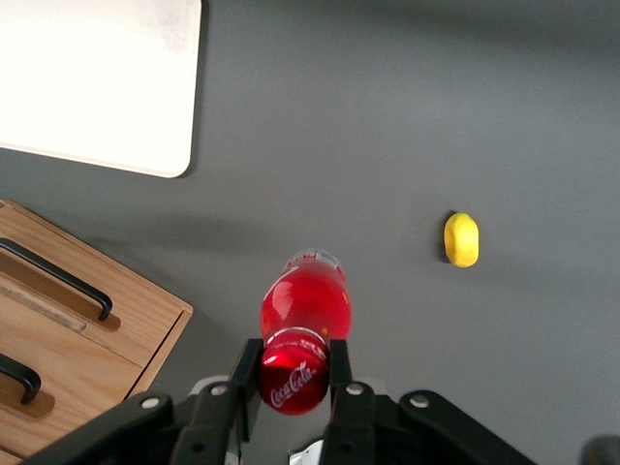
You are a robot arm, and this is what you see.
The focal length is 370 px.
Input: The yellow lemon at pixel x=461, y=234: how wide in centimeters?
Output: The yellow lemon at pixel x=461, y=234 has a width of 4.8 cm.
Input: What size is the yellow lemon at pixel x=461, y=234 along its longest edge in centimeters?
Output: The object referred to as the yellow lemon at pixel x=461, y=234 is roughly 8.1 cm long.
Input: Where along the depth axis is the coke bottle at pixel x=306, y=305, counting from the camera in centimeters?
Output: From where the picture was taken, the coke bottle at pixel x=306, y=305 is about 18.0 cm away.
